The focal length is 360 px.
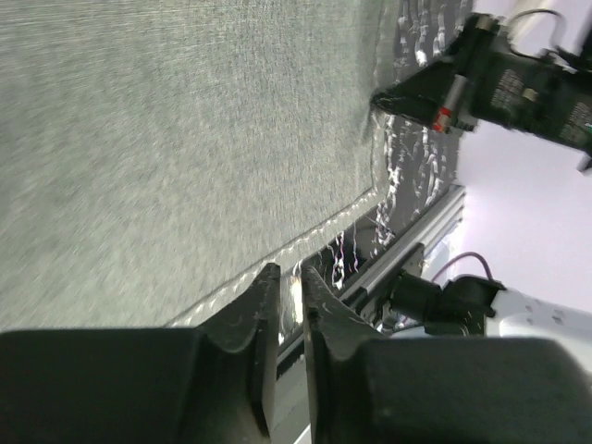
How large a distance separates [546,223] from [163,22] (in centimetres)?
72.3

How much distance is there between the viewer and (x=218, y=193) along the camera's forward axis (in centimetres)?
26.4

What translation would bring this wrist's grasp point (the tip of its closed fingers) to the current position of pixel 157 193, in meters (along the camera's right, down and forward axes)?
(-0.086, -0.039, 0.077)

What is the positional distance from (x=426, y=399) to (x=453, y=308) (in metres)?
0.49

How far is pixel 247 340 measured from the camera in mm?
72

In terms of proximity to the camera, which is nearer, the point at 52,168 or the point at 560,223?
the point at 52,168

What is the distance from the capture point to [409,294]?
52.1 cm

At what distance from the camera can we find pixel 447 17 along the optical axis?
1.570ft

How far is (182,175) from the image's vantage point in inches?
9.32

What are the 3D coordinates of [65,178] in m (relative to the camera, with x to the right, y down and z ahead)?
(-0.120, -0.024, 0.184)

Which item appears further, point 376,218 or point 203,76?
point 376,218

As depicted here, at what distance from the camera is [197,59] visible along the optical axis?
225 millimetres

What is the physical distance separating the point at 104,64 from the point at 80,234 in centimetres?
9.1

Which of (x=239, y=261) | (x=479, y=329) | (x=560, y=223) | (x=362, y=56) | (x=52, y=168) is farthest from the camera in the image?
(x=560, y=223)

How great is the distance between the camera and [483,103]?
314 millimetres

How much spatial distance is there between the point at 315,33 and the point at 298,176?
0.394 feet

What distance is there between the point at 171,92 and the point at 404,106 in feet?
0.79

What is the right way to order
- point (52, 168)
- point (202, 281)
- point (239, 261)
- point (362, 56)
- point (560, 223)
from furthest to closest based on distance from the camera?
point (560, 223) > point (362, 56) > point (239, 261) > point (202, 281) > point (52, 168)

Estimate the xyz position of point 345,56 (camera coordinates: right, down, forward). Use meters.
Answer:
(0.045, -0.158, 0.337)

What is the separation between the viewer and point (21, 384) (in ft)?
0.10

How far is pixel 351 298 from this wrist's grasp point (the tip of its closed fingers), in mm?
322

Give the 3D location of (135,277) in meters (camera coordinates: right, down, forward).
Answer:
(-0.102, 0.033, 0.227)

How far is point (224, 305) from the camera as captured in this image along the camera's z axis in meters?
0.29

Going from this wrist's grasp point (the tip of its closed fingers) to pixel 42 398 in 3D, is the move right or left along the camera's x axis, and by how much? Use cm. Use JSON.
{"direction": "left", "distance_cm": 2.0}

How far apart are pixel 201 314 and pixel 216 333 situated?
0.21 meters

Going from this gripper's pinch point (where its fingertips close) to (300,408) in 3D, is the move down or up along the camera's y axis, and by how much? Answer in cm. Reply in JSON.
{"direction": "down", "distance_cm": 20.3}

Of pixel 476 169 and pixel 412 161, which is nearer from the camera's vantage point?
pixel 412 161
